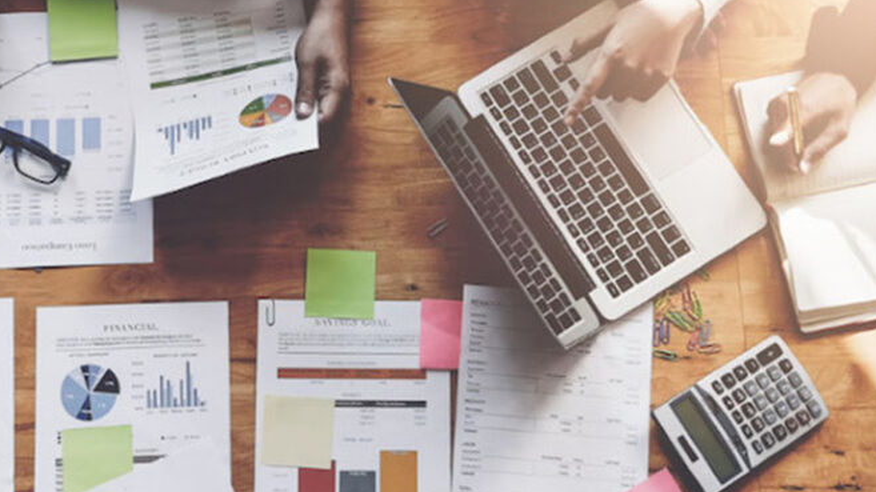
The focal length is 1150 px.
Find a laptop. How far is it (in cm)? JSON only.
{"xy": [584, 182], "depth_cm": 127.2}
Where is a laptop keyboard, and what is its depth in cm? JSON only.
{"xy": [586, 176], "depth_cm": 127.5}
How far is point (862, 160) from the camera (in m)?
1.304
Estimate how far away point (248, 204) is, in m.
1.306
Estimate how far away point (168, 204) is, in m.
1.304
